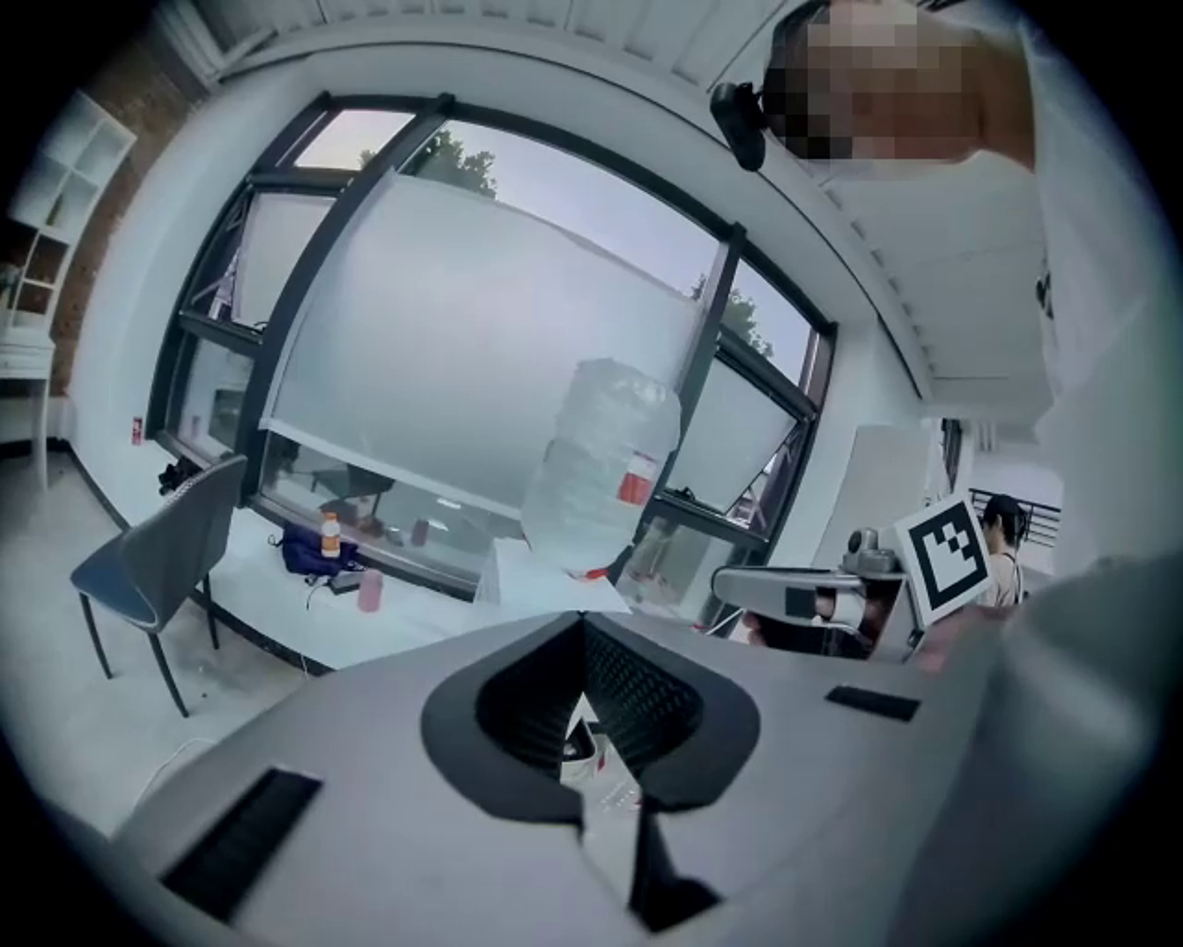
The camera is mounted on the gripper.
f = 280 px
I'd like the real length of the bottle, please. 427 mm.
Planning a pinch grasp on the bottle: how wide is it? 229 mm.
